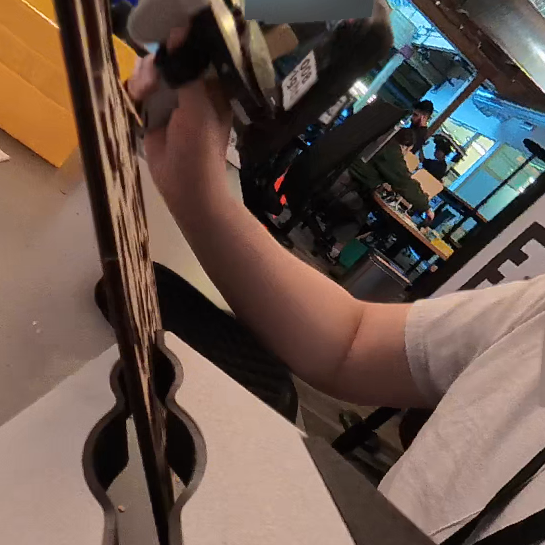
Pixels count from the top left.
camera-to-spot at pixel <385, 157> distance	473.3 cm.
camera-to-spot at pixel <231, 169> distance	137.8 cm.
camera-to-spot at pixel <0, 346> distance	25.8 cm.
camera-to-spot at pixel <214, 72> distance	40.7 cm.
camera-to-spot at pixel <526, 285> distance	49.5 cm.
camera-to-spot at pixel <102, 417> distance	9.3 cm.
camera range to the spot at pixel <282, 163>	233.0 cm.
